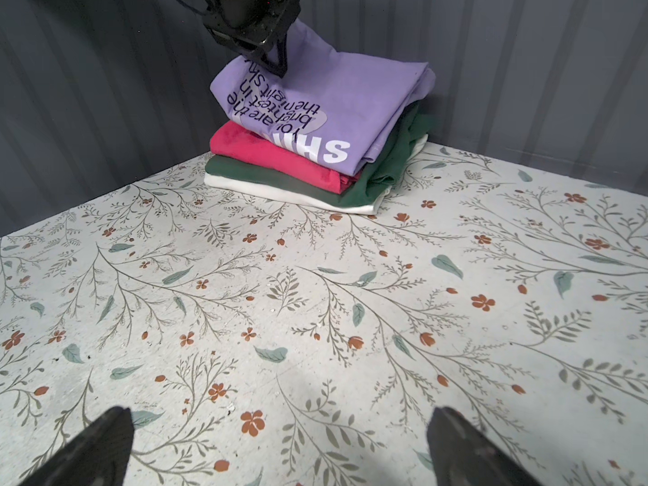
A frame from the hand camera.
need to line the fingers up with the lavender tee, which way, left or right? Tell me briefly.
Answer: Right.
I'm the arm. In my wrist camera, how far is the lavender tee above or below where I'm pointing? Tell me briefly.
Answer: Approximately 5.9 centimetres up.
Say how far the tool tip is from the white cloth at (249, 188). Tell me briefly.
Answer: About 35.9 centimetres straight-line.
Going 17 centimetres along the direction the fingers point: short of the lavender tee still?
Answer: yep
